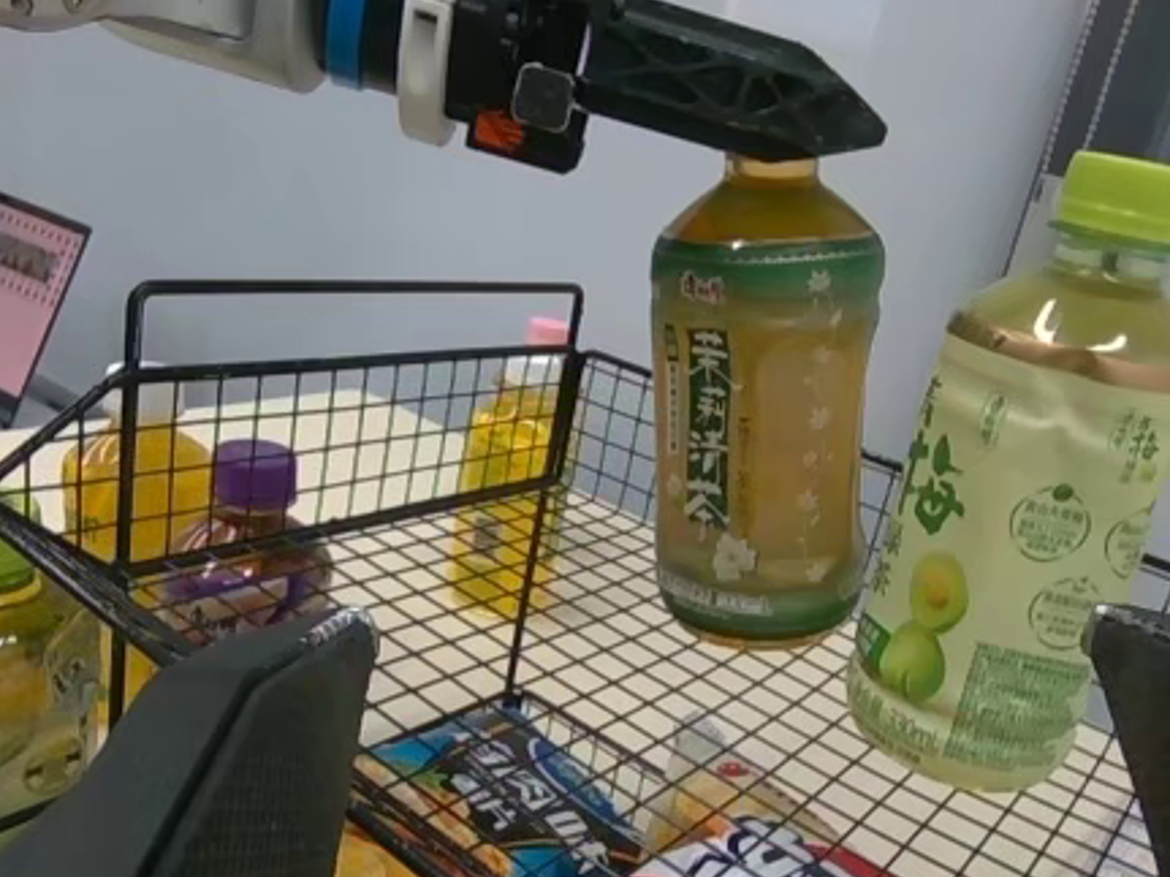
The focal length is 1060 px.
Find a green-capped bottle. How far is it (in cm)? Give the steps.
Position in the image: (1060, 408)
Edges: (940, 776), (1139, 161)
Span in the image = sqrt((1139 - 940)^2 + (776 - 161)^2) = 646 px
True span: about 14.4 cm
Distance from the camera = focal length * true span / span in the image = 1060 * 14.4 / 646 = 23.6 cm
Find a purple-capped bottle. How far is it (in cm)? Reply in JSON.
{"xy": [256, 590], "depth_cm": 36.9}
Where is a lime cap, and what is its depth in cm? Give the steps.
Position in the image: (1130, 199)
Edges: (1123, 240), (1139, 162)
Span in the image = sqrt((1139 - 1123)^2 + (240 - 162)^2) = 80 px
True span: about 1.6 cm
Distance from the camera = focal length * true span / span in the image = 1060 * 1.6 / 80 = 21.2 cm
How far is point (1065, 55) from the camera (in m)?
0.727
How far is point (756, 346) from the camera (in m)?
0.258
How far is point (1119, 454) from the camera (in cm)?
22.4
